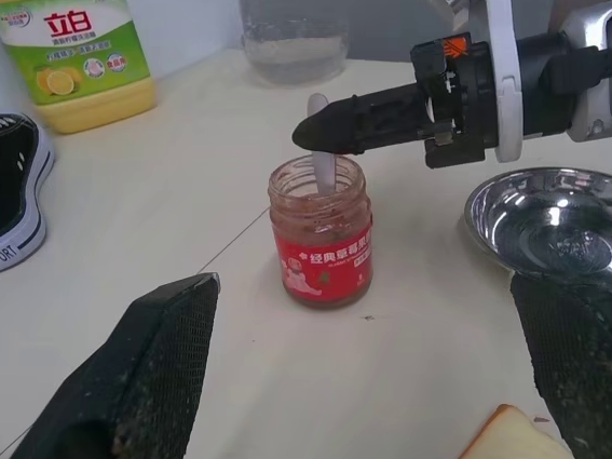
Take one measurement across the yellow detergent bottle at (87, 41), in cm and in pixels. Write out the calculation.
True size ≈ 13.6 cm
Opposite edges: (17, 64), (133, 26)
Size in the image = sqrt((133 - 17)^2 + (64 - 26)^2) = 122 px
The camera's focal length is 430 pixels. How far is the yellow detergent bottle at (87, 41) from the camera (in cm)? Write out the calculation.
Distance = focal length * true size / size in the image = 430 * 13.6 / 122 = 47.9 cm
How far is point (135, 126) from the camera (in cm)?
53.4
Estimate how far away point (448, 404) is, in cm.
20.9
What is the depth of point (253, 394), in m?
0.22
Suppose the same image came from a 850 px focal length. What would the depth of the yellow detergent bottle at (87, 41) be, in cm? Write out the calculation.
Distance = focal length * true size / size in the image = 850 * 13.6 / 122 = 94.8 cm
